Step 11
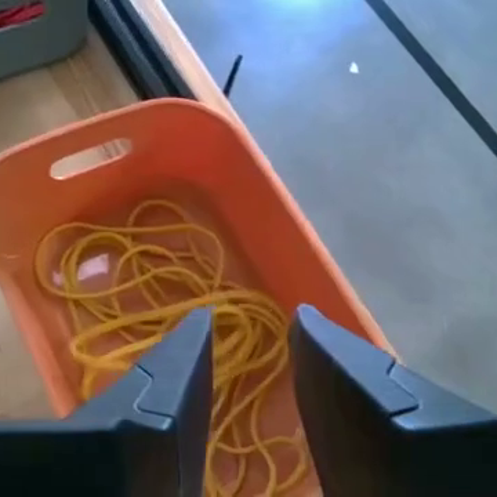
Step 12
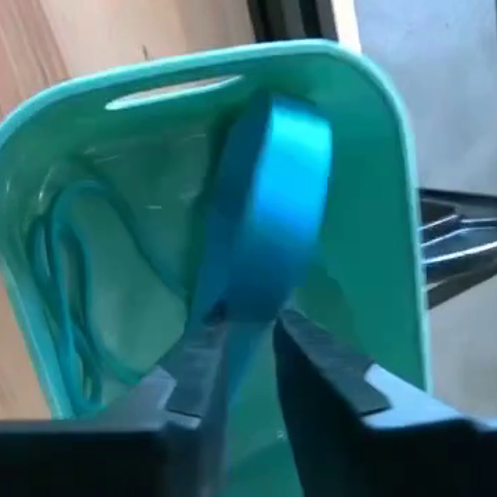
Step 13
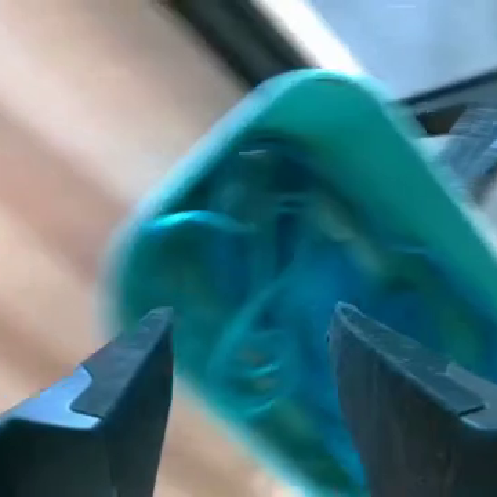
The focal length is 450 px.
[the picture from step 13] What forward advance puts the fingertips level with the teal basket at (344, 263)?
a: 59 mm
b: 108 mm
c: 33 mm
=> a
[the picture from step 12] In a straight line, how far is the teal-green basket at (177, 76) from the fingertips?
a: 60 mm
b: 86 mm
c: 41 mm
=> a
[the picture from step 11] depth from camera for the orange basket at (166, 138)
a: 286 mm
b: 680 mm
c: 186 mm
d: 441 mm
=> c
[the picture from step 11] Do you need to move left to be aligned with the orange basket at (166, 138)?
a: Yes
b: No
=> a
